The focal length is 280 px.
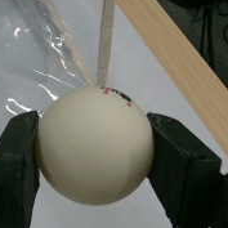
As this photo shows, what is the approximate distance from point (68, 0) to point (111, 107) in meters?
0.352

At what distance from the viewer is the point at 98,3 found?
1.340ft

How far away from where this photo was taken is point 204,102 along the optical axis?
410mm

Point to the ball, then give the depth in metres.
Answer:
[95, 146], 0.078 metres

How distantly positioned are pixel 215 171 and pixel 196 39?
4.815 feet

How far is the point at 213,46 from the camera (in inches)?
57.15

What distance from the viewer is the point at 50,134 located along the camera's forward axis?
82 mm

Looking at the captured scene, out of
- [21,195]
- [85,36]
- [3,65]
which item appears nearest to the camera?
[21,195]

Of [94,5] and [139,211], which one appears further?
[94,5]

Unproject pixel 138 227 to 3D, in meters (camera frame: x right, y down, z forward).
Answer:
(0.023, 0.110, 0.276)

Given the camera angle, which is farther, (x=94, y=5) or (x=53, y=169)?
(x=94, y=5)

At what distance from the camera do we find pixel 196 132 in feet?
1.158

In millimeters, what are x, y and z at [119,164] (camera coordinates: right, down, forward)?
(1, 14, 80)

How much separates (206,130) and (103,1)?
21.2cm

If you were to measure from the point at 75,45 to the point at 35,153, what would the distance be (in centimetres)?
28.9

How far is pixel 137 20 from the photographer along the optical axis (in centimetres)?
44.7

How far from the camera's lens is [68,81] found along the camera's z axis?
32.6 centimetres

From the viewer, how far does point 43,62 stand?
0.327 metres
